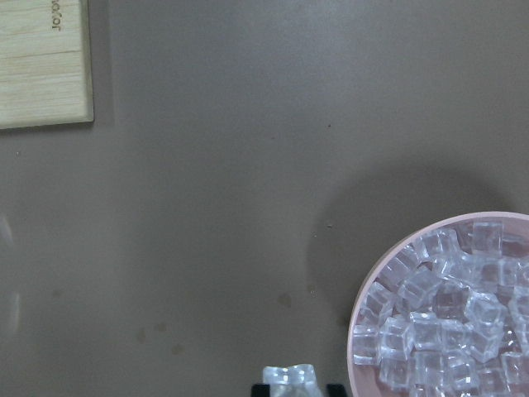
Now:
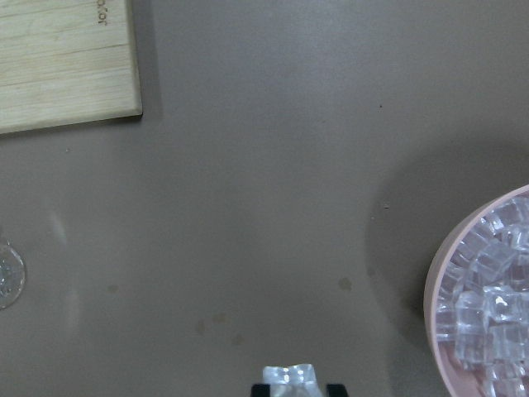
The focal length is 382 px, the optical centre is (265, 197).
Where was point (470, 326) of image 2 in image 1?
[394, 350]
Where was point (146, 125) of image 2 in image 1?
[97, 131]
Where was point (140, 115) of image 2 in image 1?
[92, 121]
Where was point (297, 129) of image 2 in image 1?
[246, 144]
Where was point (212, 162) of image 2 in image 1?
[160, 172]
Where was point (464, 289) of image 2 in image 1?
[394, 312]
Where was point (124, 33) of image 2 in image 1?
[77, 39]
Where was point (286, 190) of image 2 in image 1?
[232, 204]
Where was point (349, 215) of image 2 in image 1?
[292, 232]
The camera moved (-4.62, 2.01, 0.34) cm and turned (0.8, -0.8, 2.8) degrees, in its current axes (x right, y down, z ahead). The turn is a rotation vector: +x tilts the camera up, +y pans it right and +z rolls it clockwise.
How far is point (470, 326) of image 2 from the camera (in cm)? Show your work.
In image 1: (394, 350)
Lens distortion: small
Without the rotation = (394, 350) rotated by (-0.8, 0.8, -2.8) degrees = (408, 350)
Shift in x = 408 − 470 = -62 px
Pixels from centre = 408 − 265 = 143 px
Depth = (focal length × move right − pixels from centre × move ahead) ÷ shift = (382 × (-4.62) − 143 × 0.34) ÷ (-62) = (-1764.84 − 48.62) ÷ (-62) = -1813.46 ÷ (-62) = 29.2 cm
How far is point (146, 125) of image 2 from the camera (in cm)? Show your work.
In image 1: (97, 131)
Lens distortion: small
Without the rotation = (97, 131) rotated by (-0.8, 0.8, -2.8) degrees = (101, 145)
Shift in x = 101 − 146 = -45 px
Pixels from centre = 101 − 265 = -164 px
Depth = (focal length × move right − pixels from centre × move ahead) ÷ shift = (382 × (-4.62) − (-164) × 0.34) ÷ (-45) = (-1764.84 − (-55.76)) ÷ (-45) = -1709.08 ÷ (-45) = 38.0 cm
